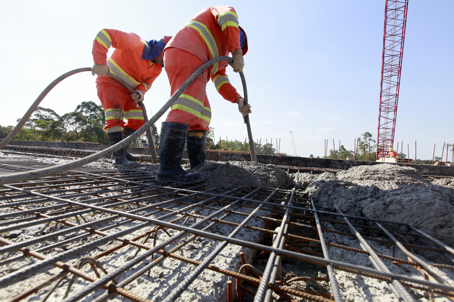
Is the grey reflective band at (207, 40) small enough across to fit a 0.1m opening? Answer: Yes
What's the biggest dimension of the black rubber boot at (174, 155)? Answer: 0.35m
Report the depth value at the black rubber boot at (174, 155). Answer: 1.37m
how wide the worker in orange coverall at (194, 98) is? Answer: 0.51m
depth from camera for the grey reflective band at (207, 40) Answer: 1.51m
